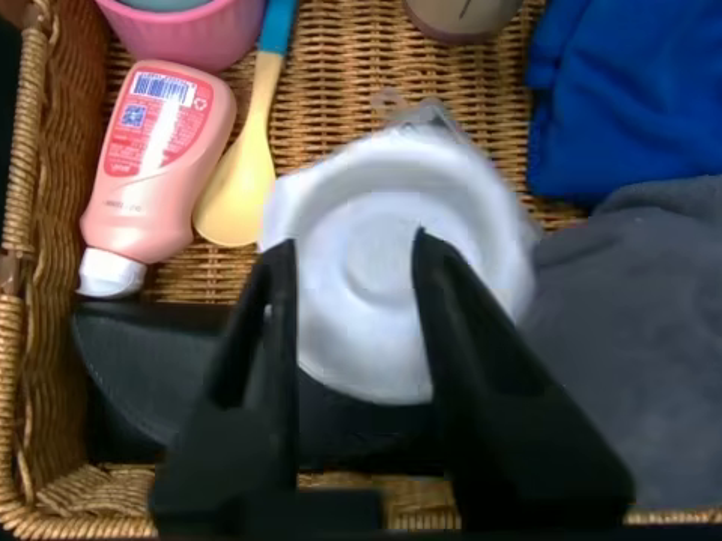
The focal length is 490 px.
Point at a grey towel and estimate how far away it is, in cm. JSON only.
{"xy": [670, 277], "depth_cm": 18.9}
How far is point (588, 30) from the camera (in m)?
0.210
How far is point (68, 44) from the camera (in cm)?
21.6
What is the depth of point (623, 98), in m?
0.220
